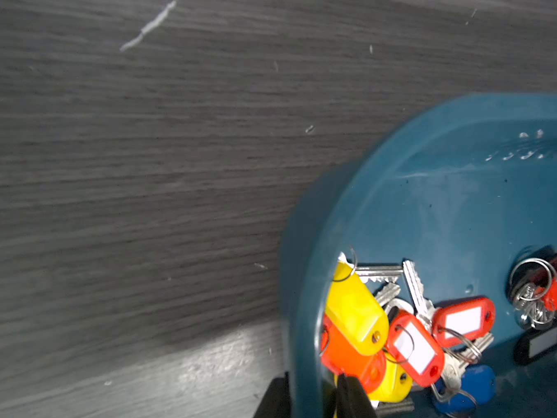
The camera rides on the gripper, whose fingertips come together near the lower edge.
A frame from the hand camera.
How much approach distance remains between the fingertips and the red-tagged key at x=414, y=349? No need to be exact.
3 centimeters
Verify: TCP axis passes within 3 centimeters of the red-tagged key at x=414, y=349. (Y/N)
N
